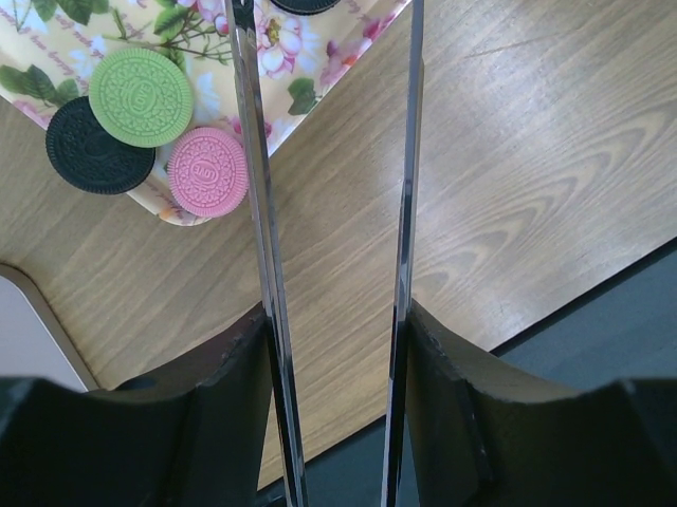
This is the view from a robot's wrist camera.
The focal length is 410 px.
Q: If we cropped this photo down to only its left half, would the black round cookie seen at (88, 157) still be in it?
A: yes
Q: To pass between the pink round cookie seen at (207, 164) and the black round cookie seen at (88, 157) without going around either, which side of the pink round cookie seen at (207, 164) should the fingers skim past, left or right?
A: left
